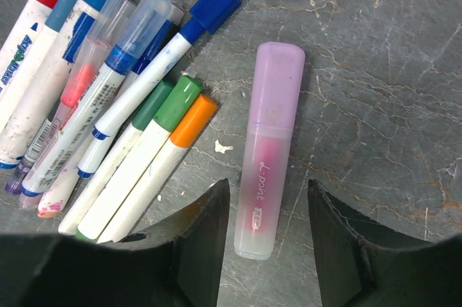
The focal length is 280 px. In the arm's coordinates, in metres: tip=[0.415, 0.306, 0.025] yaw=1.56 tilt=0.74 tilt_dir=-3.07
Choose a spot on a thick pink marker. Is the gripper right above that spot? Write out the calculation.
Thick pink marker: pixel (281, 56)
Spot straight below the gripper: (268, 184)
Offset right in the image ≈ 0.006 m
Offset up in the image ≈ 0.065 m
Image right, in the arm's axes = (cos(yaw), sin(yaw)) = (cos(1.56), sin(1.56)) = (0.011, 1.000)
Image up, in the arm's axes = (-sin(yaw), cos(yaw)) = (-1.000, 0.011)
Move = offset right × image right + offset up × image up = 0.006 × (0.011, 1.000) + 0.065 × (-1.000, 0.011) = (-0.065, 0.007) m
Target = tip + move = (0.415, 0.306) + (-0.065, 0.007) = (0.350, 0.313) m
Distance to move = √((-0.065)² + 0.007²) = 0.065 m
Lined up (within 0.02 m)? 0.065 ≥ 0.02, so no
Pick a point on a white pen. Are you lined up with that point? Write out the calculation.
White pen: pixel (123, 144)
Spot straight below the gripper: (268, 184)
Offset right in the image ≈ -0.081 m
Offset up in the image ≈ 0.021 m
Image right, in the arm's axes = (cos(yaw), sin(yaw)) = (cos(1.56), sin(1.56)) = (0.011, 1.000)
Image up, in the arm's axes = (-sin(yaw), cos(yaw)) = (-1.000, 0.011)
Move = offset right × image right + offset up × image up = -0.081 × (0.011, 1.000) + 0.021 × (-1.000, 0.011) = (-0.022, -0.081) m
Target = tip + move = (0.415, 0.306) + (-0.022, -0.081) = (0.393, 0.225) m
Distance to move = √((-0.022)² + (-0.081)²) = 0.084 m
Lined up (within 0.02 m)? 0.084 ≥ 0.02, so no
